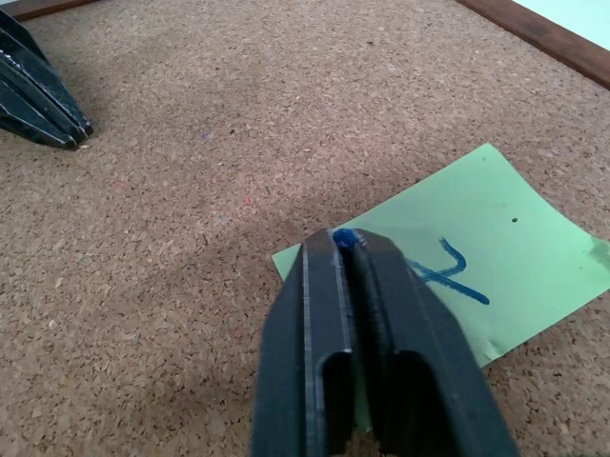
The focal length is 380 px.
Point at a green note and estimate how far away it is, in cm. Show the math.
Location: (481, 252)
Opposite edges: (420, 183), (561, 319)
Size in pixels = √((561 - 420)² + (319 - 183)²) = 196 px
Actual size ≈ 5.3 cm
Distance from the camera = focal length × actual size / size in pixels = 380 × 5.3 / 196 = 10.3 cm
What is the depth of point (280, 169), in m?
0.13
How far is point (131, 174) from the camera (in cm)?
12.8
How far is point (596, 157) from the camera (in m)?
0.12
